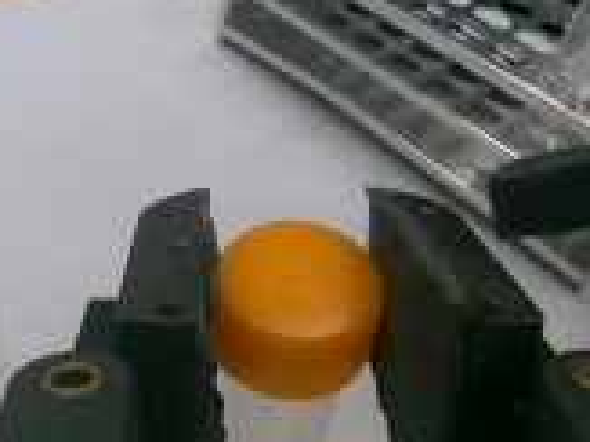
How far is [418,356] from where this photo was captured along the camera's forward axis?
88mm

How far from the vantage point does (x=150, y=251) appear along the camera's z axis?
0.09 meters

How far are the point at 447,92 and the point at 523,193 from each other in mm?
171

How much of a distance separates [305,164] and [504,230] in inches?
6.46

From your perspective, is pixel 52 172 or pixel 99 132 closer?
pixel 52 172

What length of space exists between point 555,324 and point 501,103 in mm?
108

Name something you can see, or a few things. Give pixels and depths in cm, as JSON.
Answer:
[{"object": "orange cap", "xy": [298, 306], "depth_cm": 9.5}]

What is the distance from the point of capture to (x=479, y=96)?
386 millimetres

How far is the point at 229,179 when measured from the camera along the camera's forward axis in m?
0.36

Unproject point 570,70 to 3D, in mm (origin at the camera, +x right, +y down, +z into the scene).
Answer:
(113, -62, 341)

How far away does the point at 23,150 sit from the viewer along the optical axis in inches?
13.53

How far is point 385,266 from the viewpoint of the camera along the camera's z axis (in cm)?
10.2

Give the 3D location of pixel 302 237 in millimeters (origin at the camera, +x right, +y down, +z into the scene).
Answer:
(1, 2, 105)

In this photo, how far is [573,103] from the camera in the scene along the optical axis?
34.3cm

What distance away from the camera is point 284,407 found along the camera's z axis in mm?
101

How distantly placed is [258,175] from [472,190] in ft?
0.33

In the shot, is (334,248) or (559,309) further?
(559,309)

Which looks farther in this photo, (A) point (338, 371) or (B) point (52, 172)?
(B) point (52, 172)
